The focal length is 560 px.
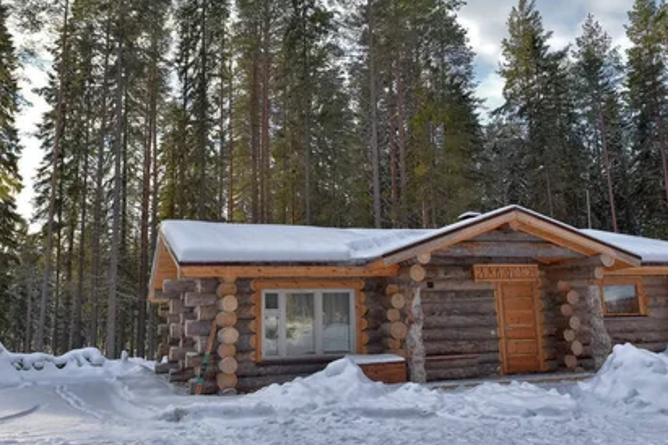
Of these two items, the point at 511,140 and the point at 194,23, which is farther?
the point at 511,140

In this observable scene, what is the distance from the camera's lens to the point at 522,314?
1333 centimetres

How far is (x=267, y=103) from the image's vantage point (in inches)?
930

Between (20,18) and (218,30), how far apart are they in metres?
7.46

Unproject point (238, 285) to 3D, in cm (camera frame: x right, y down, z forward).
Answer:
(-188, 121, 1107)

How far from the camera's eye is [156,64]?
23.5 meters

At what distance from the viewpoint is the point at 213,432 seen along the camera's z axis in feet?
22.6

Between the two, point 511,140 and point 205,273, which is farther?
point 511,140

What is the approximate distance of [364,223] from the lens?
82.9 ft

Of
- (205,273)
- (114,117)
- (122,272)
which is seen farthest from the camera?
(122,272)

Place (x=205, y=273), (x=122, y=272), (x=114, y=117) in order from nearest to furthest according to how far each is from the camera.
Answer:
(x=205, y=273) → (x=114, y=117) → (x=122, y=272)

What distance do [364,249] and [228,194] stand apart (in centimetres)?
1508

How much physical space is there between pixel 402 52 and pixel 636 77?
11.8m

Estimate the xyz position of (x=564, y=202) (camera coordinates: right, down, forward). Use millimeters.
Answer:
(11027, -991, 26375)

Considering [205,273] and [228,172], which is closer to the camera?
[205,273]

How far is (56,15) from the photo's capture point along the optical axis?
850 inches

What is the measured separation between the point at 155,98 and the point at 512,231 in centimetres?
1720

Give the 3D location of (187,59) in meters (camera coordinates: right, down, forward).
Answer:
(-6.31, -7.07, 23.73)

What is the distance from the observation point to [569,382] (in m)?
11.5

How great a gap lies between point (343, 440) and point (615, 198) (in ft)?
88.3

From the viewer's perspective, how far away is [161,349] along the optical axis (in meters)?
17.0

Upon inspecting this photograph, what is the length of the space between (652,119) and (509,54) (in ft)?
25.0

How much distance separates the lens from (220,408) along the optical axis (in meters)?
8.27
